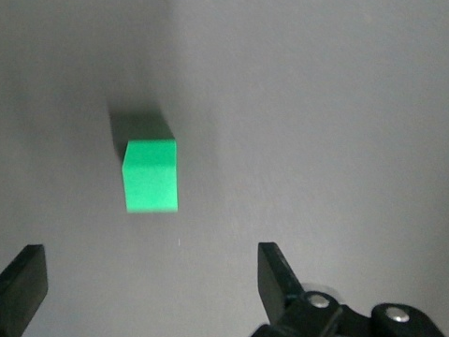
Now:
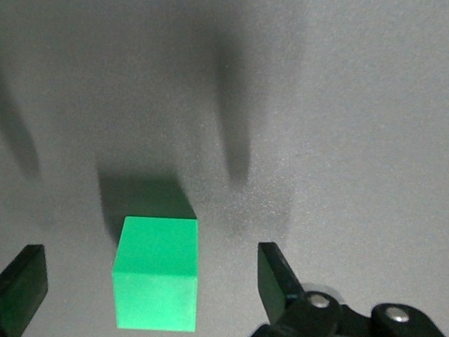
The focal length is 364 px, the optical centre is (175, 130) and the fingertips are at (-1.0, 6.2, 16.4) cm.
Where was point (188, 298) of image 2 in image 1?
[171, 183]
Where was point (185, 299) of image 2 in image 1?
[169, 184]
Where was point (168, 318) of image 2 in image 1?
[160, 199]
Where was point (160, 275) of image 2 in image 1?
[152, 168]
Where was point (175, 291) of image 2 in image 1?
[162, 179]
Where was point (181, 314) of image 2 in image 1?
[168, 195]
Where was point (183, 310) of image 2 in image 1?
[169, 192]
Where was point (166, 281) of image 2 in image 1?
[157, 172]
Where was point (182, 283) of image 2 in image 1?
[167, 172]
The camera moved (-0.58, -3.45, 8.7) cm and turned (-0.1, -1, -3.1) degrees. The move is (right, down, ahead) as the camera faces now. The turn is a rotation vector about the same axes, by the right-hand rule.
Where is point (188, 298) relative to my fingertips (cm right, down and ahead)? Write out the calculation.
Same point in image 1: (171, 183)
Lens distortion: small
Corrected for the turn = (171, 183) rotated by (0.1, 1, 3.1) degrees = (175, 182)
Parallax in y = 182 - 298 = -116 px
Pixels from centre = 182 - 130 = 52 px
Depth = (focal length × move down - pixels from centre × move ahead) / parallax = (364 × (-3.45) - 52 × 8.7) / (-116) = (-1255.8 - 452.4) / (-116) = -1708.2 / (-116) = 14.7 cm
Right of the camera = (x - centre x) × depth / focal length = (188 - 175) × 14.7 / 364 = 0.5 cm
Down from the camera = (y - centre y) × depth / focal length = (298 - 130) × 14.7 / 364 = 6.8 cm
Offset = (right, down, depth) - fingertips = (0.5, 6.8, 14.7) - (-1.0, 6.2, 16.4) = (1.5, 0.6, -1.7) cm
Would the fingertips close on that exact spot? yes
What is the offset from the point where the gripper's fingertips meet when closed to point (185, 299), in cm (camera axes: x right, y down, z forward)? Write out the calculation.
Same point in image 1: (169, 184)
Lens distortion: small
Corrected for the turn = (169, 184) rotated by (0.1, 1, 3.1) degrees = (172, 183)
Parallax in y = 183 - 299 = -116 px
Pixels from centre = 183 - 130 = 53 px
Depth = (focal length × move down - pixels from centre × move ahead) / parallax = (364 × (-3.45) - 53 × 8.7) / (-116) = (-1255.8 - 461.1) / (-116) = -1716.9 / (-116) = 14.8 cm
Right of the camera = (x - centre x) × depth / focal length = (185 - 175) × 14.8 / 364 = 0.4 cm
Down from the camera = (y - centre y) × depth / focal length = (299 - 130) × 14.8 / 364 = 6.9 cm
Offset = (right, down, depth) - fingertips = (0.4, 6.9, 14.8) - (-1.0, 6.2, 16.4) = (1.4, 0.7, -1.6) cm
Would the fingertips close on that exact spot? yes
